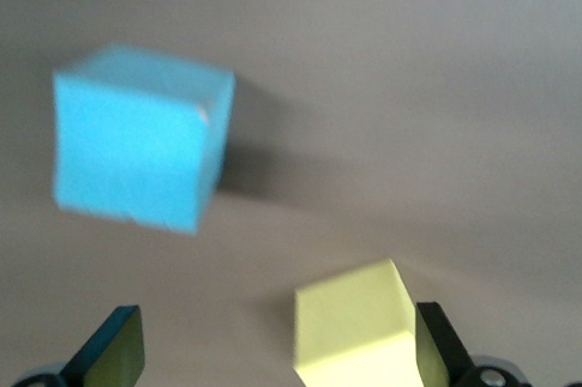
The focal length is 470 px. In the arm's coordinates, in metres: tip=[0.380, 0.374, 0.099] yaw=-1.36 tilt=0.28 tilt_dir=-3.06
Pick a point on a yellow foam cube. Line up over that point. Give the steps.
Yellow foam cube: pixel (358, 346)
Spot straight below the gripper: (296, 177)
Gap right in the picture ≈ 0.033 m
Gap up in the picture ≈ -0.071 m
Picture right, in the arm's axes = (cos(yaw), sin(yaw)) = (cos(-1.36), sin(-1.36)) = (0.209, -0.978)
Picture up, in the arm's axes = (-sin(yaw), cos(yaw)) = (0.978, 0.209)
Move = gap right × picture right + gap up × picture up = 0.033 × (0.209, -0.978) + (-0.071) × (0.978, 0.209) = (-0.063, -0.047) m
Target = tip + move = (0.380, 0.374) + (-0.063, -0.047) = (0.317, 0.327) m
Distance to move = √((-0.063)² + (-0.047)²) = 0.079 m
Already lined up (within 0.02 m)? 0.079 ≥ 0.02, so no
